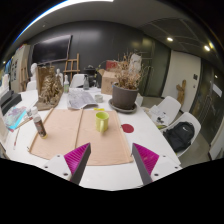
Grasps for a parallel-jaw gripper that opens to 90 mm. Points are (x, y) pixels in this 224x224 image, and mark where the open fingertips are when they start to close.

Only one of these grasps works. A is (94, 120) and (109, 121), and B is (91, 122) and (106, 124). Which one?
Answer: A

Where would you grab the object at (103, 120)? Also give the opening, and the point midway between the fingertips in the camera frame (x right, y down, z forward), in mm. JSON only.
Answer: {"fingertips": [[94, 121], [109, 122]], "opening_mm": 84, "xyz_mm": [-62, 61, 492]}

